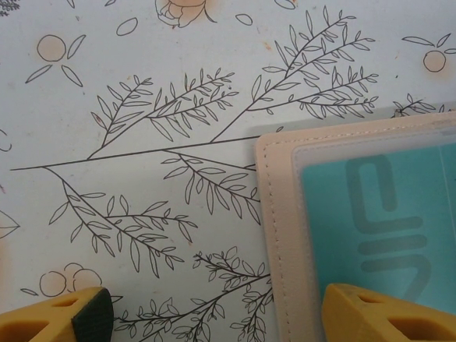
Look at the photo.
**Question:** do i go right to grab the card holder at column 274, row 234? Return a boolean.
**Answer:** true

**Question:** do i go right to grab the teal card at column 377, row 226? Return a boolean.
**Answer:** true

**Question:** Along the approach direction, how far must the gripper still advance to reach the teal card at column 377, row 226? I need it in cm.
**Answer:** about 1.4 cm

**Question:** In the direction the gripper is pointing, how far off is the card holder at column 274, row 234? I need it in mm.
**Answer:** about 15 mm

